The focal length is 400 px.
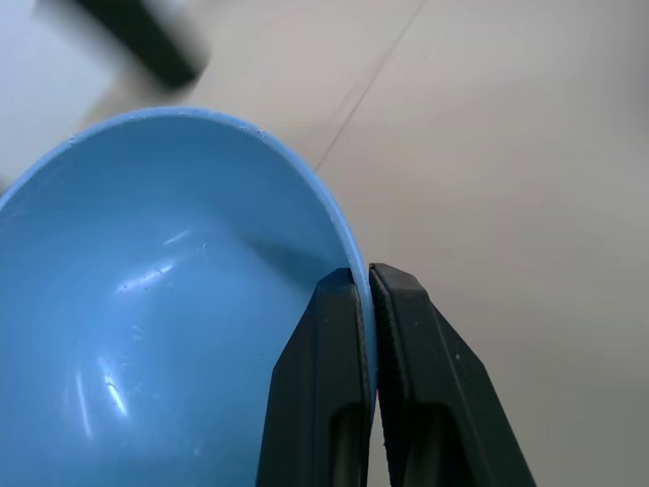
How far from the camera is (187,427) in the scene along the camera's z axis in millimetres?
136

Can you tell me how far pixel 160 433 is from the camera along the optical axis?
0.137 m

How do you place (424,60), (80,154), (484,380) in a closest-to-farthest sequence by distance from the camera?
(484,380) < (80,154) < (424,60)

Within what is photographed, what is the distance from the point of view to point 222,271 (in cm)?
13.6

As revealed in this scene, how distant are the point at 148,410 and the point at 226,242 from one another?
0.217ft

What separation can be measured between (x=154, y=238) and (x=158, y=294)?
0.069 feet

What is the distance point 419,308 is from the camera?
71 mm

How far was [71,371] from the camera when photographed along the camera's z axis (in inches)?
5.62

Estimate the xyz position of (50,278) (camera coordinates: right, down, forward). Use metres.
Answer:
(-0.094, 0.012, 0.137)

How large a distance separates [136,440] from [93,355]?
0.112 feet

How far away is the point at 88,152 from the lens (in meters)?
0.112

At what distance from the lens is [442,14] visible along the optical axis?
0.895 ft

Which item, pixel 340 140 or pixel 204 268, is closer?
pixel 204 268

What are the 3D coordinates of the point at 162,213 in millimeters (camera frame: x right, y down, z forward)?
(-53, -10, 133)

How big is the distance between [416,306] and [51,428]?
13.5 centimetres

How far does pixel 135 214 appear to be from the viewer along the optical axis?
5.25 inches

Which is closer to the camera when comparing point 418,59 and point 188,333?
point 188,333

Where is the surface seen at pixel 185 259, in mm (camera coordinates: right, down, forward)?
(-49, 5, 141)

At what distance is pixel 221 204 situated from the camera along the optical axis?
0.411 ft

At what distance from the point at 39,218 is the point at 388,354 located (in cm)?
11.7

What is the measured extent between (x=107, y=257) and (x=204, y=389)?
5.7cm

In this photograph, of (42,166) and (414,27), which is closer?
(42,166)

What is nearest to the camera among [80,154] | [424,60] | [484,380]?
[484,380]
